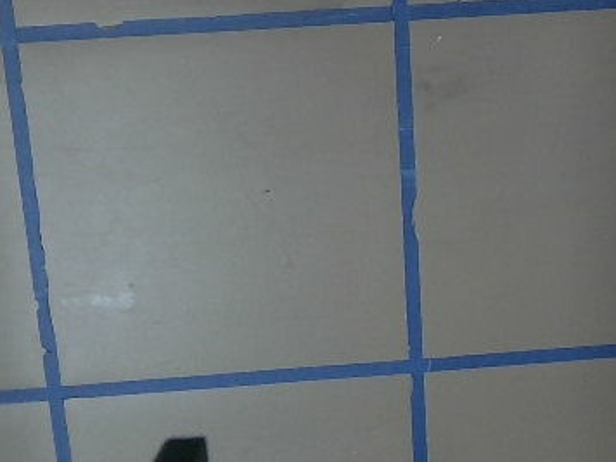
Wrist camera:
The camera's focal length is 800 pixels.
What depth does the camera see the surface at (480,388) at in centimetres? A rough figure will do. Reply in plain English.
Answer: From the viewpoint of this photo, the surface at (480,388) is 56 centimeters away.
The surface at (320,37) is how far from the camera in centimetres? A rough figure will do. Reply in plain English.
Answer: From the lens, the surface at (320,37) is about 50 centimeters away.
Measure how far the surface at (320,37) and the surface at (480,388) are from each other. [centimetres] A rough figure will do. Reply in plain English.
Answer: Straight-line distance, the surface at (320,37) to the surface at (480,388): 27 centimeters.
